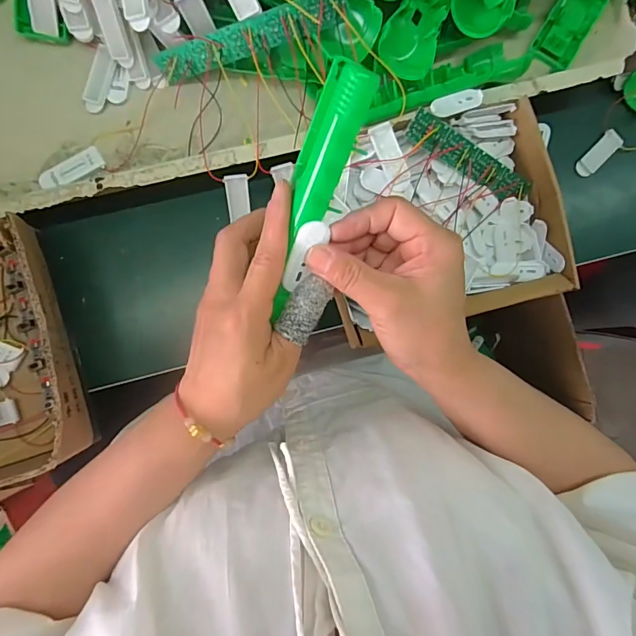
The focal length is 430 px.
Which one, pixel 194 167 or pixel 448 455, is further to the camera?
pixel 194 167

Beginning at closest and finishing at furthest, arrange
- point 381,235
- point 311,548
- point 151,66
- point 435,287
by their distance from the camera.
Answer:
point 311,548 → point 435,287 → point 381,235 → point 151,66

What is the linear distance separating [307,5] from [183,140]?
0.152m

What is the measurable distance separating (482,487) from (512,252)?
0.798 feet

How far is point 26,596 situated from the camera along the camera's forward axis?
22.9 cm

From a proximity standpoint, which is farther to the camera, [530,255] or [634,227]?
[634,227]

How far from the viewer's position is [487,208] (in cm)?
40.0

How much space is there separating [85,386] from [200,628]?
275 millimetres

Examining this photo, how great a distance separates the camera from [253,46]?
35.4cm

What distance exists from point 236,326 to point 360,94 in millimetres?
133

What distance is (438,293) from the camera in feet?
0.785

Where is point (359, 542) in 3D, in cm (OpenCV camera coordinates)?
(2.2, 11.4, 21.9)

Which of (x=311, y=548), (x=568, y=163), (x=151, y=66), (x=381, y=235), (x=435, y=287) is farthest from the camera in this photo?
(x=568, y=163)

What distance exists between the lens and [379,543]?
0.707 ft

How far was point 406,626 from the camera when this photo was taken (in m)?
0.185

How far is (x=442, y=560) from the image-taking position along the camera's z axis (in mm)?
203

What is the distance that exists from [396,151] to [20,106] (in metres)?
0.332

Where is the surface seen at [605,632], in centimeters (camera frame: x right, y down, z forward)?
(11.9, 13.0, 17.5)

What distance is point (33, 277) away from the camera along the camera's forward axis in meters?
0.341

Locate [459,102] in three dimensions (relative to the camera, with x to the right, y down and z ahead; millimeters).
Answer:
(126, -189, 377)

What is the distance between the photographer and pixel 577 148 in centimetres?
44.7

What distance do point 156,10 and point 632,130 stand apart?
46.3 cm

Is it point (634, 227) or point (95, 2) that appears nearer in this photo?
point (95, 2)
